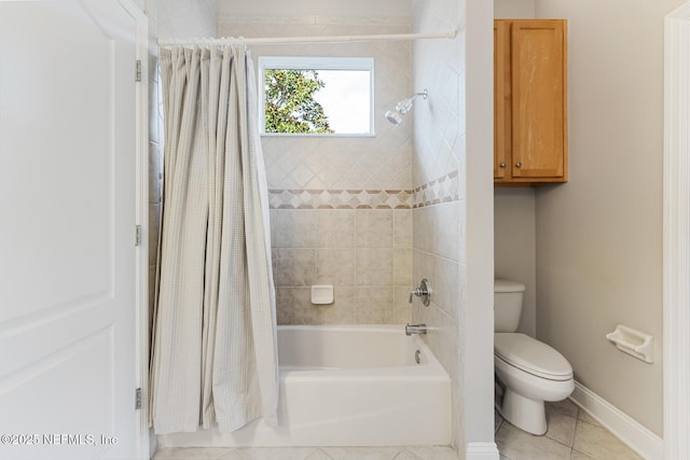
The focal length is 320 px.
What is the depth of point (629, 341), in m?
1.530
